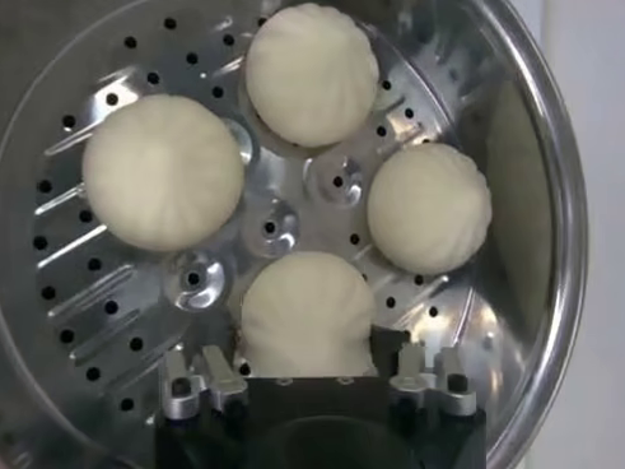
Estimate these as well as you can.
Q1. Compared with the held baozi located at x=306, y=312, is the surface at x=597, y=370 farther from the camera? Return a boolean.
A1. True

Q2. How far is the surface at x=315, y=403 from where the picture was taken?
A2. The distance from the camera to the surface at x=315, y=403 comes out to 0.15 metres.

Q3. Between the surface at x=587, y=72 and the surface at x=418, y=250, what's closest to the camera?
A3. Checking the surface at x=587, y=72 against the surface at x=418, y=250, the one with less depth is the surface at x=418, y=250.

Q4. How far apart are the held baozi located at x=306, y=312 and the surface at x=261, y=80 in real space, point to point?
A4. The real-world distance between the held baozi located at x=306, y=312 and the surface at x=261, y=80 is approximately 0.12 metres.

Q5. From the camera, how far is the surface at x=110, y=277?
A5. The camera sees the surface at x=110, y=277 at a depth of 0.21 metres.

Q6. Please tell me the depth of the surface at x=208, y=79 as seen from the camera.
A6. Measured from the camera, the surface at x=208, y=79 is 0.23 metres away.

